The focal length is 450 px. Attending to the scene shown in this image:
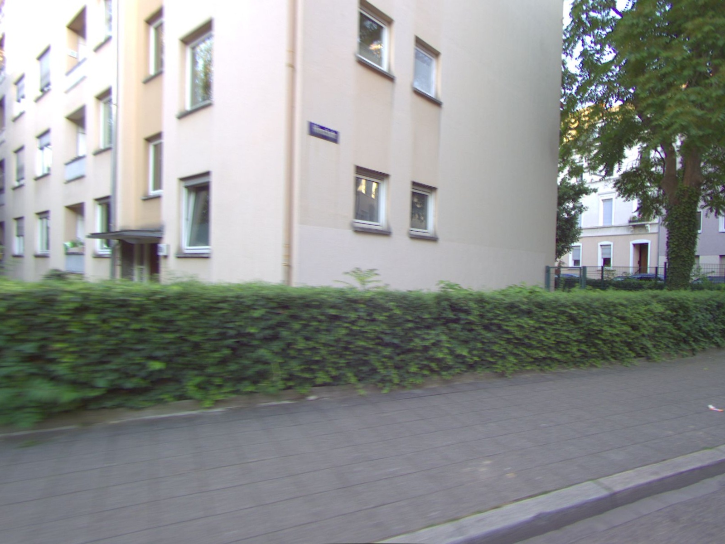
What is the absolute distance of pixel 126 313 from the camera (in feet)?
13.4

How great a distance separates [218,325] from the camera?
4.47 meters

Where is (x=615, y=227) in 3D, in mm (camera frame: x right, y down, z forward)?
(19491, -3290, 33698)

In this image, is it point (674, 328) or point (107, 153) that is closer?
point (674, 328)

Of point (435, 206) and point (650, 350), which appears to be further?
point (435, 206)

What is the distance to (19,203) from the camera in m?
18.9

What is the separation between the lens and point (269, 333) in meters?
4.73

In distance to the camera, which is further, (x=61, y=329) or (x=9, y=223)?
(x=9, y=223)

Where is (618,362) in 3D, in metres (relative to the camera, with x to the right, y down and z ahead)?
(3.85, 1.31, 6.56)

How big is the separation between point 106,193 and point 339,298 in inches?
395

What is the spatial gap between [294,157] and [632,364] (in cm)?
588

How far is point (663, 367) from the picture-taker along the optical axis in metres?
6.25

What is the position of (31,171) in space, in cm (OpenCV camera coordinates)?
(-1252, -367, 1744)

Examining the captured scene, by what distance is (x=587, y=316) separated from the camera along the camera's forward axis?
656 cm

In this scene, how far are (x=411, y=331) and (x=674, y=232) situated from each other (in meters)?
11.1

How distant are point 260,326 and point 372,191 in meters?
4.60

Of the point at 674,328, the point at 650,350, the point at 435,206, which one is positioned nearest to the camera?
the point at 650,350

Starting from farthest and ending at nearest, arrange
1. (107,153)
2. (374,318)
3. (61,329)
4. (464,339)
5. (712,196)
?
(712,196) → (107,153) → (464,339) → (374,318) → (61,329)

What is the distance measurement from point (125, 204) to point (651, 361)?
12.0 metres

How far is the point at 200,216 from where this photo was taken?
33.8 ft

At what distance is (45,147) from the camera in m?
17.1

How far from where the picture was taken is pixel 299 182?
6833 millimetres

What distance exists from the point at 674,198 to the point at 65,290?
14.3 meters
